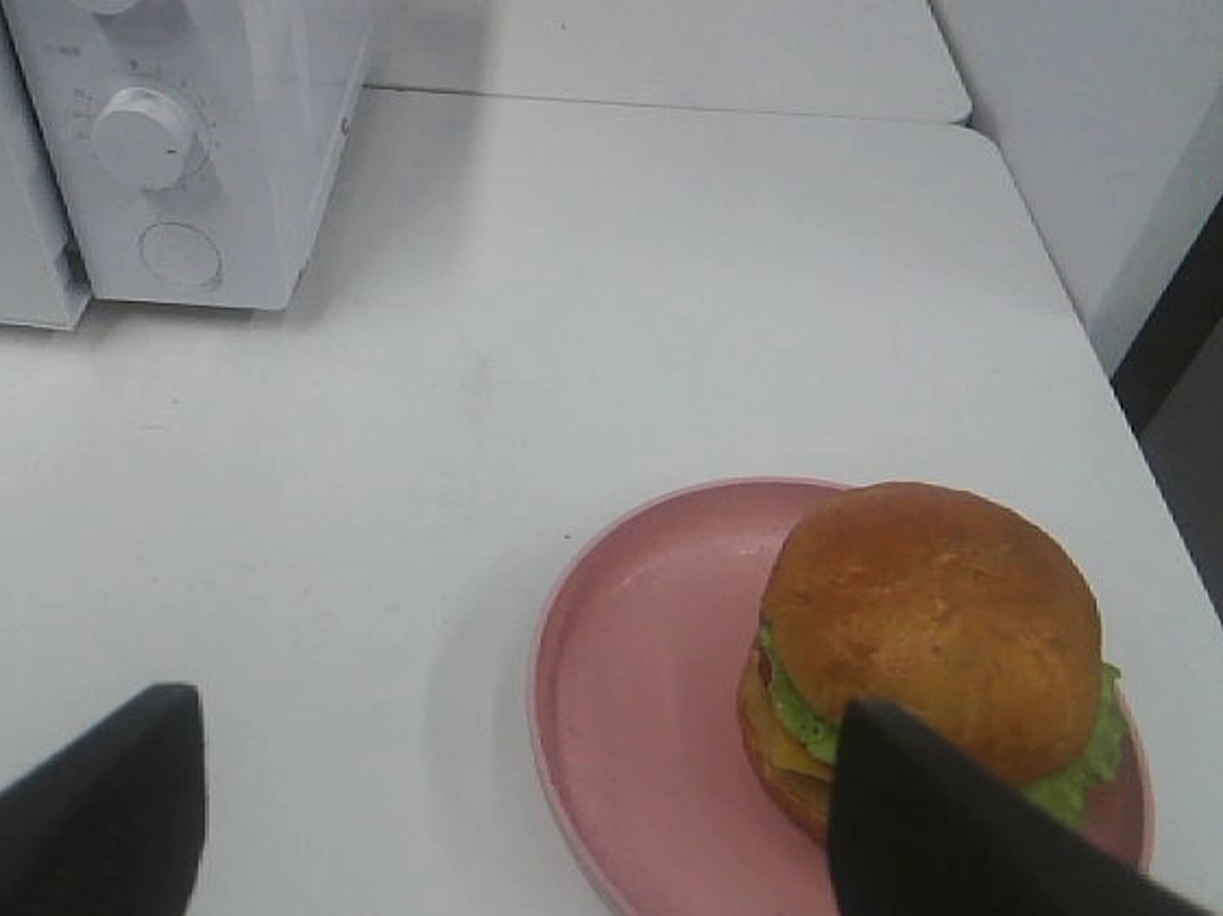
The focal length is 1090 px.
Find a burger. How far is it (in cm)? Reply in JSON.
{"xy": [931, 644], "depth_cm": 31.1}
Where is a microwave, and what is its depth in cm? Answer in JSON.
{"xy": [192, 107], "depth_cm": 43.7}
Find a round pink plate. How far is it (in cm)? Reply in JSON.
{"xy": [639, 742], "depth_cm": 38.6}
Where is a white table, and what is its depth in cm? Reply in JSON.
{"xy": [552, 326], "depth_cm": 54.4}
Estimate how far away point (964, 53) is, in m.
0.737
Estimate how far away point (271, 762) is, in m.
0.380
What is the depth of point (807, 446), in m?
0.496
